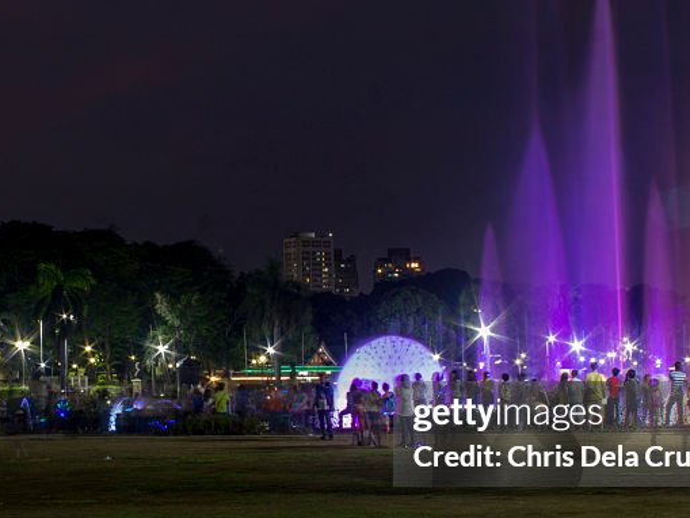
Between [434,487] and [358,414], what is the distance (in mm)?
12845

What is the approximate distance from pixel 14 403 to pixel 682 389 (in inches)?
871

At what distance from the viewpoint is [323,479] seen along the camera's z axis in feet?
72.5

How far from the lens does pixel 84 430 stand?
42126 mm

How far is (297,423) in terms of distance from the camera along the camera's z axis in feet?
136

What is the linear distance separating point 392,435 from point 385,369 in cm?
1666

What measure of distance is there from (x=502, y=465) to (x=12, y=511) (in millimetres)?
8398

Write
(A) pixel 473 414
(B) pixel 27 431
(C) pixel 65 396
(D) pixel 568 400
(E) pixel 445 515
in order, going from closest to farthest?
1. (E) pixel 445 515
2. (A) pixel 473 414
3. (D) pixel 568 400
4. (B) pixel 27 431
5. (C) pixel 65 396

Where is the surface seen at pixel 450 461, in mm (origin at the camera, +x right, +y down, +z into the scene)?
(1740, 3347, 21922)

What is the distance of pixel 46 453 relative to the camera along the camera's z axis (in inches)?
1216

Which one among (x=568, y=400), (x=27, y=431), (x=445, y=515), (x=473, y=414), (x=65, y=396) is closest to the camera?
(x=445, y=515)

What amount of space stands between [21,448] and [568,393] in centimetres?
1297

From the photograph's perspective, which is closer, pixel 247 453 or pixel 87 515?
pixel 87 515

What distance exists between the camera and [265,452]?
30017 millimetres

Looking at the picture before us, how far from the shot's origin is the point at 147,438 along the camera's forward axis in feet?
125

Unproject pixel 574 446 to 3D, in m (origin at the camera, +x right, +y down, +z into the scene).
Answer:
(3.62, 2.98, 21.18)

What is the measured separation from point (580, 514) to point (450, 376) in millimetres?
14193

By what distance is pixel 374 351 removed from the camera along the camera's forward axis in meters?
48.3

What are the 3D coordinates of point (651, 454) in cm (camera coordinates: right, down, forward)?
(586, 376, 2571)

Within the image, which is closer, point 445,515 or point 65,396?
point 445,515

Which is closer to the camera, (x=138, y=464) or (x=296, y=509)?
(x=296, y=509)

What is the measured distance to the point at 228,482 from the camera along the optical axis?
21.6 metres

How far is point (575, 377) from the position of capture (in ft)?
103
